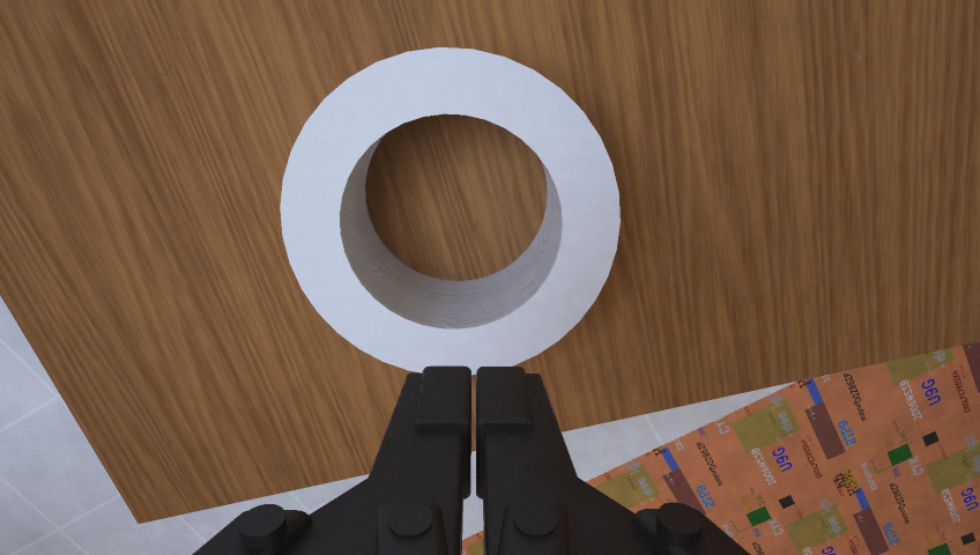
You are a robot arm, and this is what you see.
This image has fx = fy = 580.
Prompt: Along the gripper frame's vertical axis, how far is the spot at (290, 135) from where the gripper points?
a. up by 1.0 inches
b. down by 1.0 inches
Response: a

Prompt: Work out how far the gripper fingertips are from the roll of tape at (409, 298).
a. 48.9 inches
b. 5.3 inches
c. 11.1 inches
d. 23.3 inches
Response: b

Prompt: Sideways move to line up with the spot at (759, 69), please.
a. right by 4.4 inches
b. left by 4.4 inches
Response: a

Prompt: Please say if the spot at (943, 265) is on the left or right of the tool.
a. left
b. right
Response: b

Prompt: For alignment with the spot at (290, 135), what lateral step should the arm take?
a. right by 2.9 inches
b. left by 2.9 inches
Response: b

